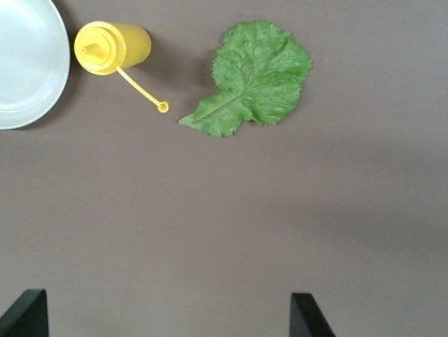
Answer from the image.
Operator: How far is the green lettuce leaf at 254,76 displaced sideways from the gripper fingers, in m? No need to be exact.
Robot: Right: 0.08 m
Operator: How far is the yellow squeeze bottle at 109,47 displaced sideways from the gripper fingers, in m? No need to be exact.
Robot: Left: 0.07 m
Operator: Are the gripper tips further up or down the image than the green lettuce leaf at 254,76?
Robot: Down
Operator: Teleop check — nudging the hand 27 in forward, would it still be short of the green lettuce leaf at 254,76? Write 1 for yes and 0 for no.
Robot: 0
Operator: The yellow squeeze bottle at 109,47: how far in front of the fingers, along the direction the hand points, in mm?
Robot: ~217 mm
